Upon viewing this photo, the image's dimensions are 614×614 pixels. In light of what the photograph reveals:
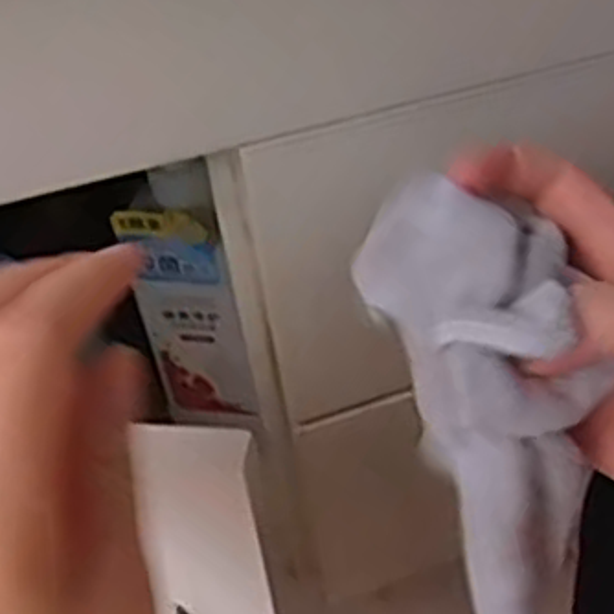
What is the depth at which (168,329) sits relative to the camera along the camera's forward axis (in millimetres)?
676

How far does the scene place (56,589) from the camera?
22.3 cm

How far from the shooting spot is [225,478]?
13.42 inches

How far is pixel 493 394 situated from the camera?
0.30 metres

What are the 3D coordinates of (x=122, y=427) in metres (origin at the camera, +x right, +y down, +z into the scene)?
(-0.044, 0.028, 0.261)

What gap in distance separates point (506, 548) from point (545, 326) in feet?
0.22

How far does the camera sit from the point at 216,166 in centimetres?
45.8

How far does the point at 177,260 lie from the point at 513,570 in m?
0.36

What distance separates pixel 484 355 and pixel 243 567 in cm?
12.5

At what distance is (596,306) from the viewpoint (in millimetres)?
294

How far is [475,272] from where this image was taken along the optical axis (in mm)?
304

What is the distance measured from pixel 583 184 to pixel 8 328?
0.619 feet

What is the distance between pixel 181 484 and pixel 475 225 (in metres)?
0.12

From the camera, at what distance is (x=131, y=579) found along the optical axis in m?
0.24

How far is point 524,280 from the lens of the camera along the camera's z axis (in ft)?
1.00

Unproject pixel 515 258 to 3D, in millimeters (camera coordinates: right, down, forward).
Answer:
(63, -15, 309)

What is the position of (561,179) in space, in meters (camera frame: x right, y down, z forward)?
(0.084, -0.042, 0.336)

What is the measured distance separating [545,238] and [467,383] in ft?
0.20
